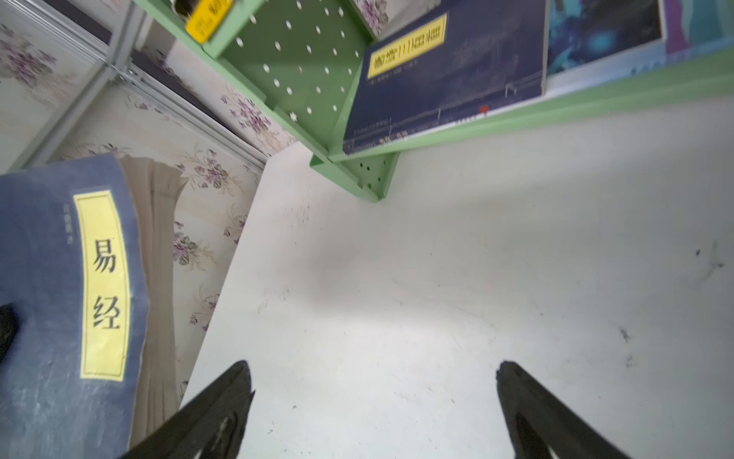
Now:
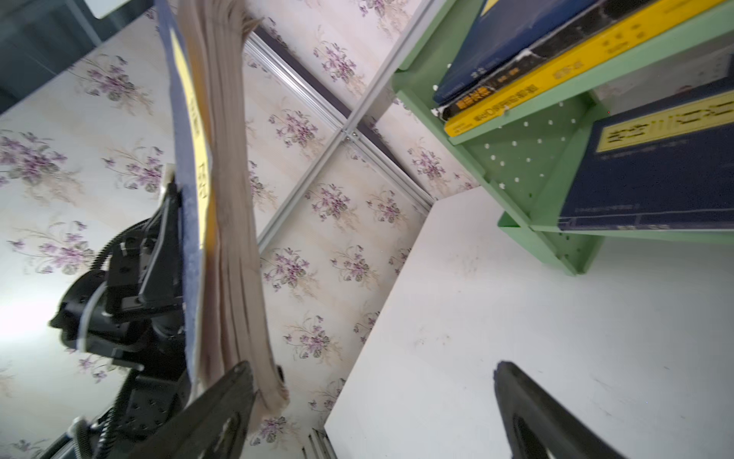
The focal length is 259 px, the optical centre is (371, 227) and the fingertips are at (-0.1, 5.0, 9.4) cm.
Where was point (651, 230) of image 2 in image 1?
[399, 139]
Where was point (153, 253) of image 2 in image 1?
out of view
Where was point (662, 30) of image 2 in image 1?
out of view
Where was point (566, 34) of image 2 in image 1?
out of view
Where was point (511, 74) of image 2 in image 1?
out of view
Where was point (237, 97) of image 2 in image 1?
out of view
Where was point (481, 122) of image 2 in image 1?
[221, 17]
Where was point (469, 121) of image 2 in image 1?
[206, 14]
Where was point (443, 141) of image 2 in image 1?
[199, 52]
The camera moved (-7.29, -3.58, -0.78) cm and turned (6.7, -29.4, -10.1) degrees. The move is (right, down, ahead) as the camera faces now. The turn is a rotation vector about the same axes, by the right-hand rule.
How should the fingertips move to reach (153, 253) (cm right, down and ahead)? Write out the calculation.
In image 1: out of view, so can't triangulate
Depth by eye ≈ 19.0 cm
Right of the camera ≈ -16.2 cm
Down from the camera ≈ 1.8 cm
From the fingertips = (right, down, depth) - fingertips = (-16.2, 1.8, 19.0) - (-0.1, 5.0, 9.4) = (-16.1, -3.2, 9.6) cm
Would the fingertips close on that exact spot? no
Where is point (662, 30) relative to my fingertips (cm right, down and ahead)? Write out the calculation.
In image 1: out of view, so can't triangulate
Depth by eye ≈ 11.4 cm
Right of the camera ≈ 12.9 cm
Down from the camera ≈ -8.2 cm
From the fingertips = (right, down, depth) - fingertips = (12.9, -8.2, 11.4) - (-0.1, 5.0, 9.4) = (13.0, -13.2, 2.0) cm
Would the fingertips close on that exact spot? no
